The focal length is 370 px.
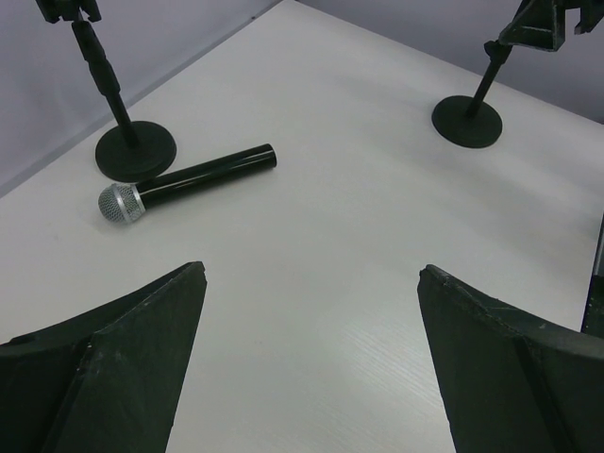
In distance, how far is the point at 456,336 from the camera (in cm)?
11.0

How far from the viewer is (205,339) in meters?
0.399

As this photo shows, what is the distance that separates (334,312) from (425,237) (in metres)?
0.165

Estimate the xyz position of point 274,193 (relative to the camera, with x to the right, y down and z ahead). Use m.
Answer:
(-0.045, -0.046, 0.511)

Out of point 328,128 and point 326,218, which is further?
point 328,128

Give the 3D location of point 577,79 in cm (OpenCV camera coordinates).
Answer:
(49.7, -27.1, 67.0)

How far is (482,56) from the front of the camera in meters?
0.725

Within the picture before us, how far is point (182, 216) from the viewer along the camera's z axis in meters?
0.481

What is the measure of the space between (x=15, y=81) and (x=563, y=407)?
2.010ft

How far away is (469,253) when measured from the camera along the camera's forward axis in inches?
18.99

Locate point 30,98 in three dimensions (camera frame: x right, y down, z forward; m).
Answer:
(-0.367, -0.171, 0.485)

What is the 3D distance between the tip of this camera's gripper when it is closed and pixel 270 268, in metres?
0.305

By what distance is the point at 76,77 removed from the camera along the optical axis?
52.6 cm

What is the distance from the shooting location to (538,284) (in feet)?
1.523

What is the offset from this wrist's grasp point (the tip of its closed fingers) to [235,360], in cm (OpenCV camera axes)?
(-7.6, 12.2, 23.9)

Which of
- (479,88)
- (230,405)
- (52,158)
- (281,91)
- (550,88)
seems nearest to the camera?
(230,405)

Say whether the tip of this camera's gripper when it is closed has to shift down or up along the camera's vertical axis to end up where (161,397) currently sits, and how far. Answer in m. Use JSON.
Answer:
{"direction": "down", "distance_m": 0.032}

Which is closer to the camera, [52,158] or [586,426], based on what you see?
[586,426]

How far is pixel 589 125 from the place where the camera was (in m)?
0.643

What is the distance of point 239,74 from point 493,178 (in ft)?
1.502

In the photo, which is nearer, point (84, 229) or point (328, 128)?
point (84, 229)

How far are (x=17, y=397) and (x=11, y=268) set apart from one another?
1.559 ft

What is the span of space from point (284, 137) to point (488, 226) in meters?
0.324

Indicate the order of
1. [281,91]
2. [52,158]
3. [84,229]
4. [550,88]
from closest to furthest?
[84,229], [52,158], [281,91], [550,88]

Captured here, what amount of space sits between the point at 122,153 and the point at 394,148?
1.312ft

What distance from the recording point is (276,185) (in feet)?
1.705

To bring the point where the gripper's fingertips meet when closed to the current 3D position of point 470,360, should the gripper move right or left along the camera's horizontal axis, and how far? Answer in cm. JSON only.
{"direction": "right", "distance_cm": 4.4}
